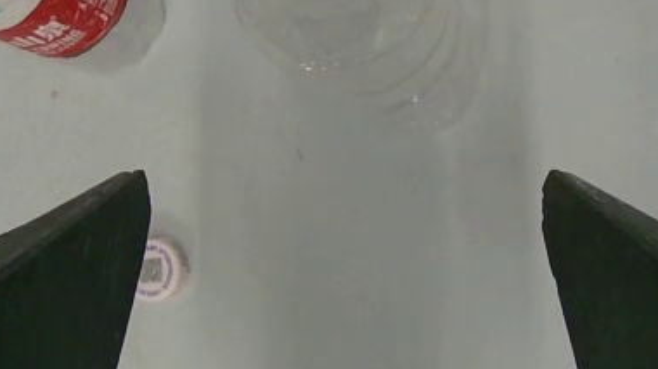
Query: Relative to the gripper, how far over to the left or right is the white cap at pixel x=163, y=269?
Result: left by 8.5 cm
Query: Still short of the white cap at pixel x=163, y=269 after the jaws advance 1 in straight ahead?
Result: yep
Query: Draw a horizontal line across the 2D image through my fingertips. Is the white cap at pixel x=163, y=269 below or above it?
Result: below
